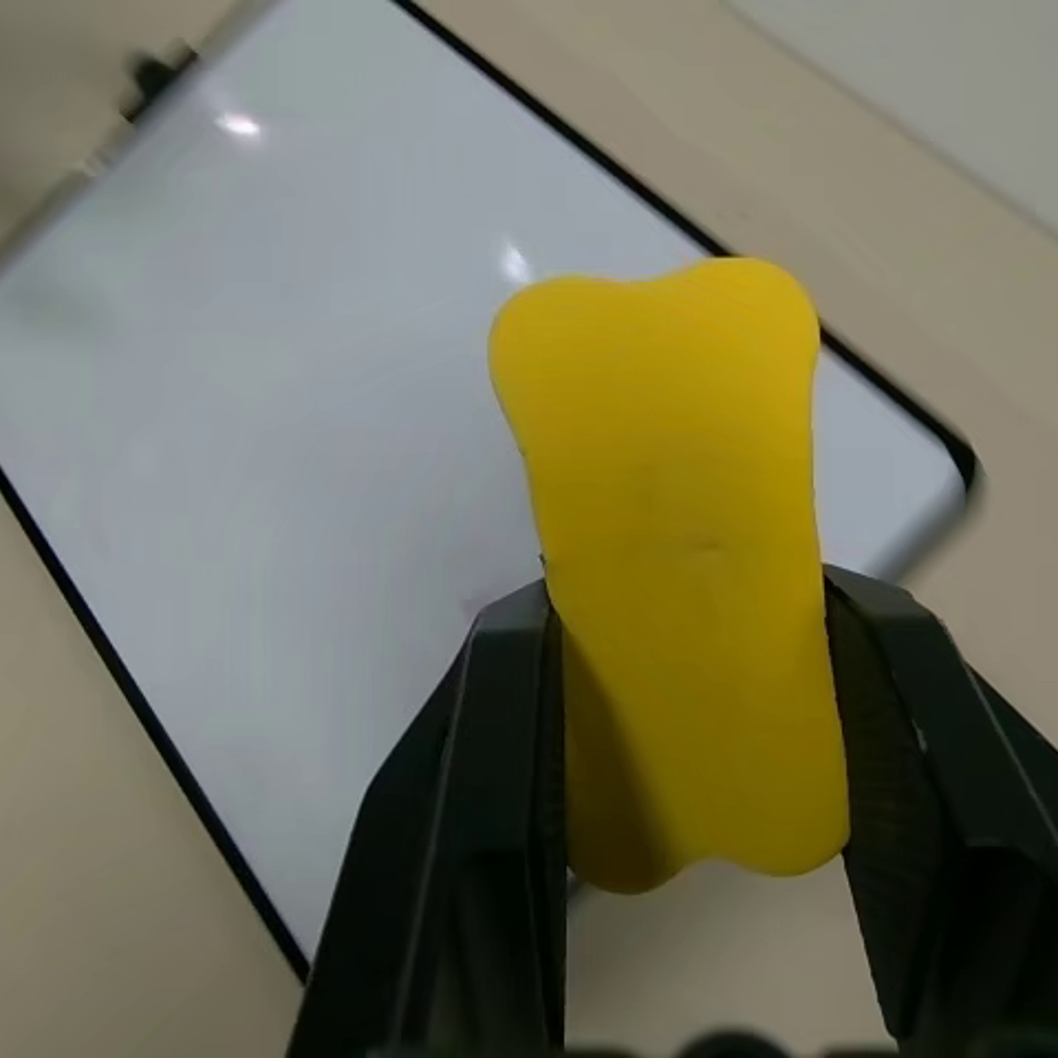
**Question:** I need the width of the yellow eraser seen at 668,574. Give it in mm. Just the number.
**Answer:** 27

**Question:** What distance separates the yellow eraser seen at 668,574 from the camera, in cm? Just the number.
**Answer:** 8.6

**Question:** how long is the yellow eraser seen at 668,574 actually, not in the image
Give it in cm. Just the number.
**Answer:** 5.9

